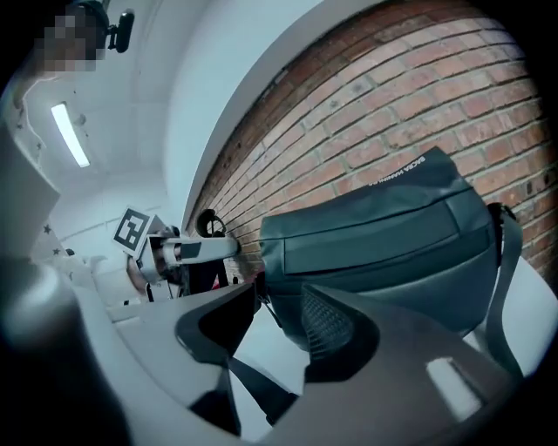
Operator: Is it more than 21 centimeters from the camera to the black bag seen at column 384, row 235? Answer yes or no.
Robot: no
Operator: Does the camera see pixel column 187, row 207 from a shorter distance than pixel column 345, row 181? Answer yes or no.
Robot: no
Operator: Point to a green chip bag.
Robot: not in the image
